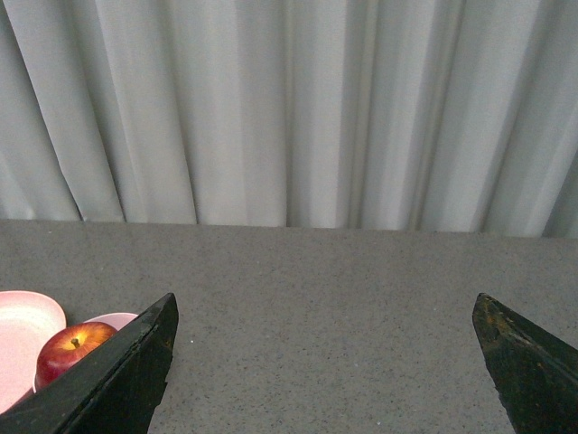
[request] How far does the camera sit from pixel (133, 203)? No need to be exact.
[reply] about 0.69m
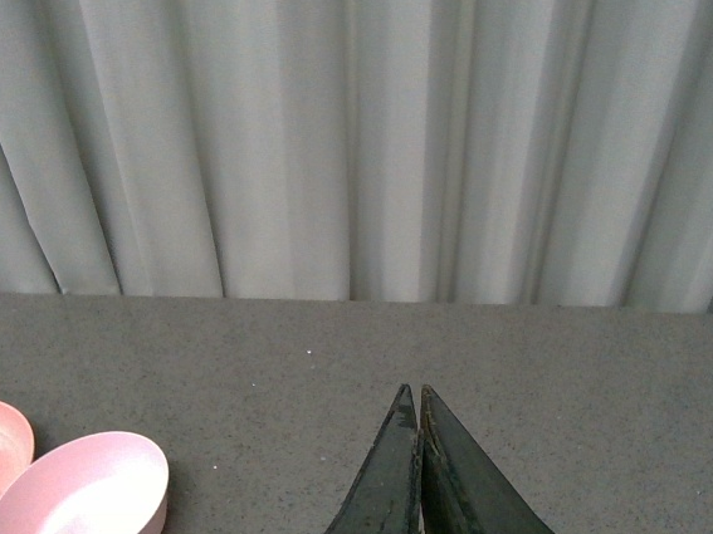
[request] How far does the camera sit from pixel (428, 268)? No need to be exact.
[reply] about 0.67m
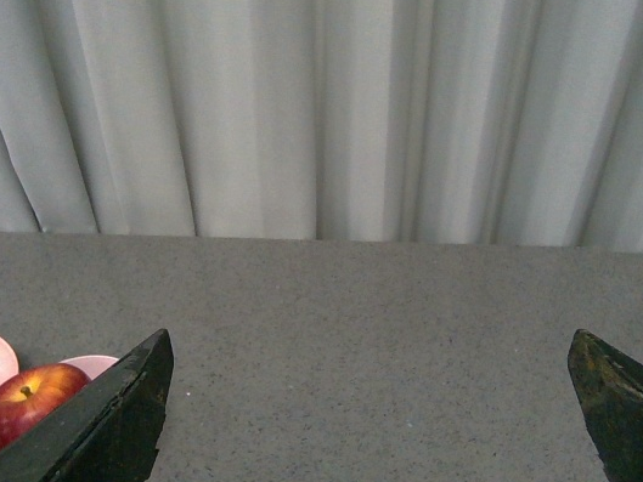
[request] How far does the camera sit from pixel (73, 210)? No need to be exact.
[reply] about 0.67m
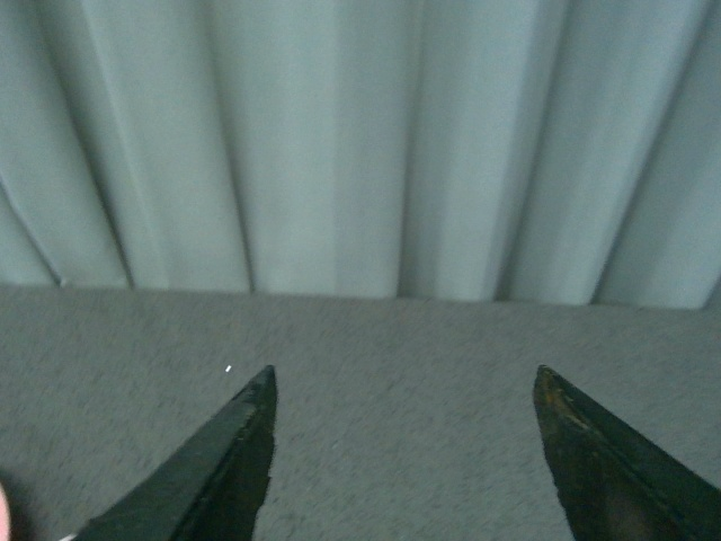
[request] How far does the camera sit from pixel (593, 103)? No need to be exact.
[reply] about 0.41m
